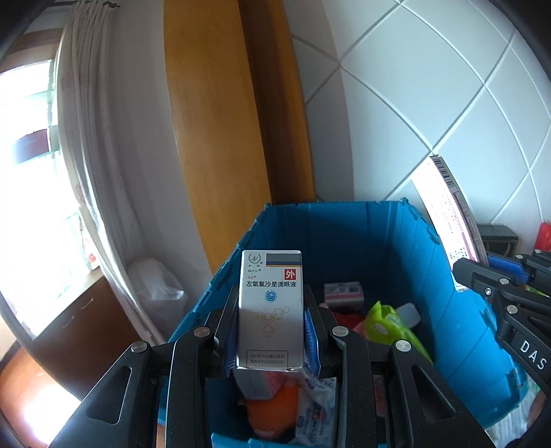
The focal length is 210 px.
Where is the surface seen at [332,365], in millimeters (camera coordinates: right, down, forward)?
(22, 47, 65)

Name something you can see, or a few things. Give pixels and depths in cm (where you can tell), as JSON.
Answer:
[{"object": "green packet", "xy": [393, 324], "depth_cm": 27.8}, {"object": "blue bin", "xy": [362, 238], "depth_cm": 57.7}, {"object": "curtain", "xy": [90, 138]}, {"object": "silver eye-drop box", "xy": [270, 307], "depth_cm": 9.6}]

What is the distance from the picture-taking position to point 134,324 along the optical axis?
98.4 centimetres

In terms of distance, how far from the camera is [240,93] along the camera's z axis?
488mm

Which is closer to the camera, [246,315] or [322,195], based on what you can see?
[246,315]

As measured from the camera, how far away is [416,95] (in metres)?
0.453

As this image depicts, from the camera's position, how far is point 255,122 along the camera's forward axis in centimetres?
51.8

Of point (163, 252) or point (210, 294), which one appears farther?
point (163, 252)

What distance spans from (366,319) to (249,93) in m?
0.602

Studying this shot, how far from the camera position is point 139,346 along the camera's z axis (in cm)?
6.4

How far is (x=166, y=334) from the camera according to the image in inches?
39.49

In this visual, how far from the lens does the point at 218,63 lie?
45.2 centimetres

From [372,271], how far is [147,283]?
97.3 cm

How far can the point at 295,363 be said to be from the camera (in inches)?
3.37

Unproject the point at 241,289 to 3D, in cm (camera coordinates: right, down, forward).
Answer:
(-1.5, 2.6, 10.0)

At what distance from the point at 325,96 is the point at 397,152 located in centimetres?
29.3

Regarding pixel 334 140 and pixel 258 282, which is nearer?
pixel 258 282

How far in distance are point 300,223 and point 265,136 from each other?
27.1 cm
